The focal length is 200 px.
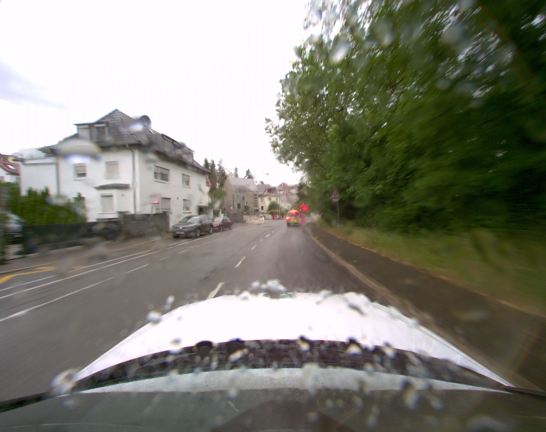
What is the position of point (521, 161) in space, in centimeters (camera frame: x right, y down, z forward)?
(478, -102, 398)

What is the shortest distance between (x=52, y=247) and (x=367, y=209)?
15.8 m

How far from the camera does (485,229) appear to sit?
546 centimetres

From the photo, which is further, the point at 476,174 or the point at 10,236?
the point at 10,236

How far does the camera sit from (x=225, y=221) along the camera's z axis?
20.8 metres

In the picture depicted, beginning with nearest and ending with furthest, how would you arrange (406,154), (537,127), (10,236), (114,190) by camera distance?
(537,127) < (406,154) < (10,236) < (114,190)

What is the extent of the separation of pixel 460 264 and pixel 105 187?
21.5m

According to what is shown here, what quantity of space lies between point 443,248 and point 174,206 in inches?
884

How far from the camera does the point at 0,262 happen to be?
6884 mm

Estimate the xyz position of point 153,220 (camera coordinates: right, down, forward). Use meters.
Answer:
(-9.51, 0.40, 15.72)

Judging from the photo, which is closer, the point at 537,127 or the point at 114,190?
the point at 537,127

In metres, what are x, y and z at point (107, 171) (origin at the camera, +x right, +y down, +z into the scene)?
(-14.53, -3.63, 17.48)

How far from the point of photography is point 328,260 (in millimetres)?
6811

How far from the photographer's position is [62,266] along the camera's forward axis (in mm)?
6747

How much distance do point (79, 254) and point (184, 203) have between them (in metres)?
15.5

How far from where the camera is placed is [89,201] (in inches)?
693

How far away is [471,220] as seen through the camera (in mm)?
5903

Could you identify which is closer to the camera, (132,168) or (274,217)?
(132,168)

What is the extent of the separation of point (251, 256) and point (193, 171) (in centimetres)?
2193

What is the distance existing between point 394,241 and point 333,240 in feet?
12.7

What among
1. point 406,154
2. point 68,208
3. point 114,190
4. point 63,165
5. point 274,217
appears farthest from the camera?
point 274,217

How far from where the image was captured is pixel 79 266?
21.9 ft

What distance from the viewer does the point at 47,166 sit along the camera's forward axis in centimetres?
1806
